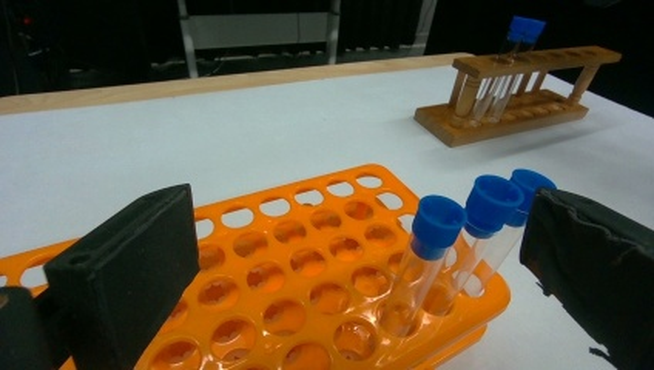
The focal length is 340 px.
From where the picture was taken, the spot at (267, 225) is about 0.19 m away.
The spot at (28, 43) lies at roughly 1.38 m from the camera.
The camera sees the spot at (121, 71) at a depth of 1.58 m.
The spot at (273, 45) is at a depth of 2.18 m.
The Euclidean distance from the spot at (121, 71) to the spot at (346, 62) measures 1.38 m.
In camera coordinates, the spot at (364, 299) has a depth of 0.16 m.
